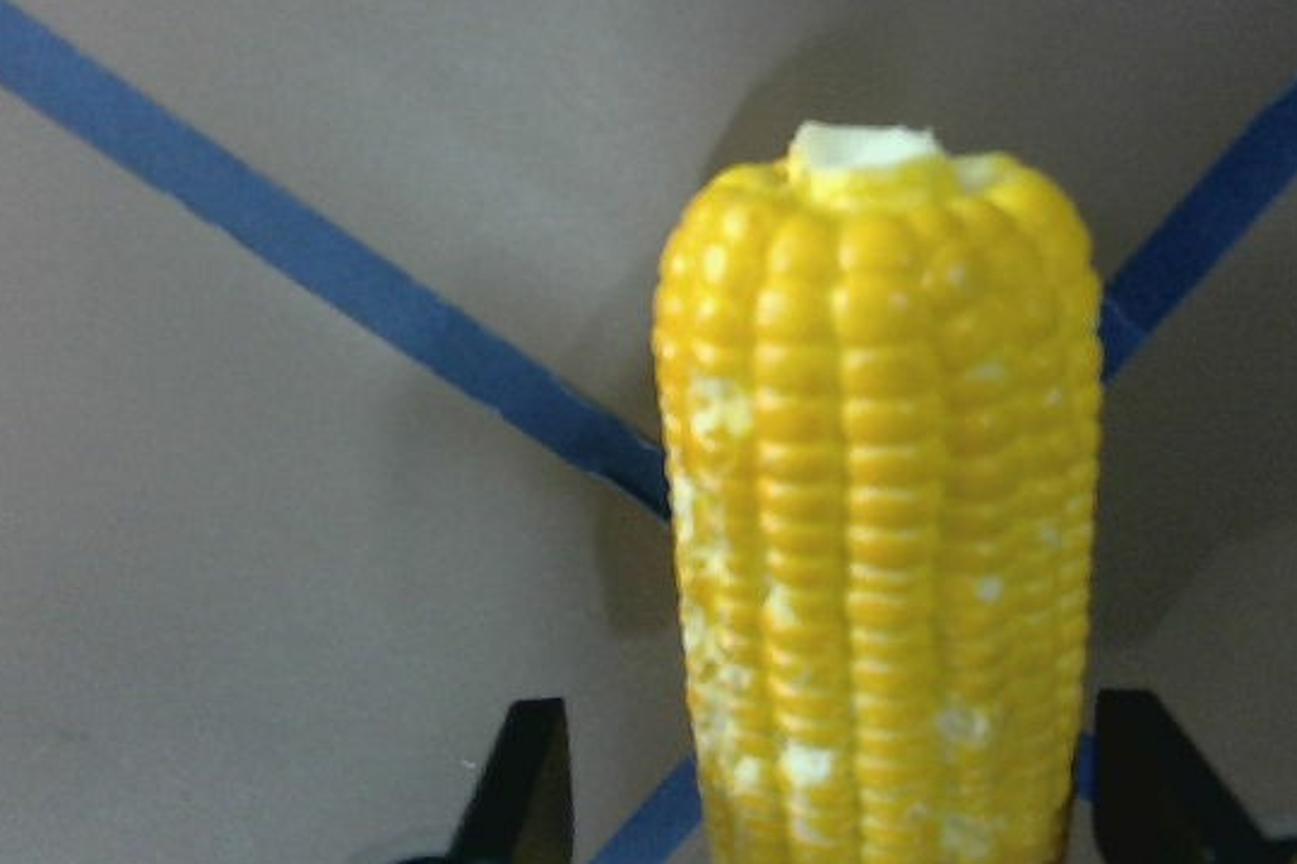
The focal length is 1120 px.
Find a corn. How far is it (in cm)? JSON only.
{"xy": [874, 306], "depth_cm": 10.3}
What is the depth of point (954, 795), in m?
0.119
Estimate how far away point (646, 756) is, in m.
0.177
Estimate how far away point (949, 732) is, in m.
0.116
